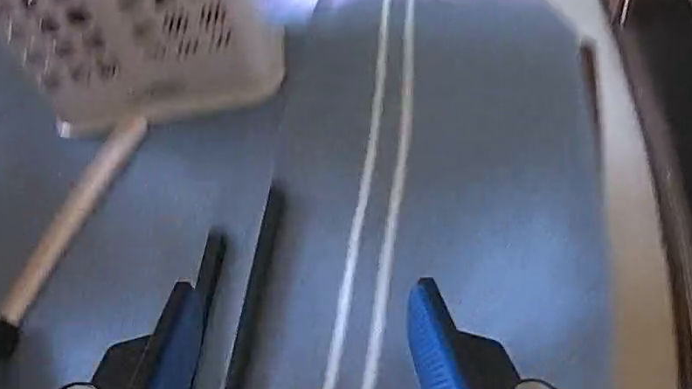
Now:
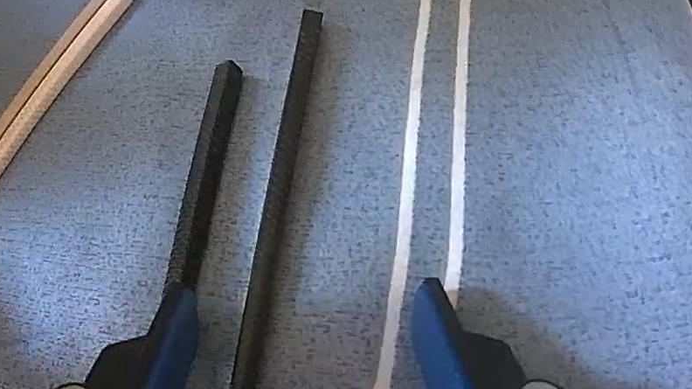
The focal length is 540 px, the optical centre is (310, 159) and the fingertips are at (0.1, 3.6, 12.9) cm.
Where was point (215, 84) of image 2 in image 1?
[205, 255]
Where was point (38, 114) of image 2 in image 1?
[64, 247]
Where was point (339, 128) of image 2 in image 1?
[295, 282]
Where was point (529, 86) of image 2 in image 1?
[444, 248]
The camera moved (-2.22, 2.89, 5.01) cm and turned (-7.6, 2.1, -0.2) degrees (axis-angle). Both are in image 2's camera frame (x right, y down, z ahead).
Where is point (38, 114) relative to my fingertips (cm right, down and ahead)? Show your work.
Match in image 1: (64, 247)
Lens distortion: too large to triangulate
Depth ~ 17.4 cm
Right of the camera ~ -9.7 cm
Down from the camera ~ -1.6 cm
From the fingertips = (right, down, depth) - fingertips = (-9.7, -1.6, 17.4) - (0.1, 3.6, 12.9) = (-9.8, -5.2, 4.5) cm
Is that point where the fingertips would close? no
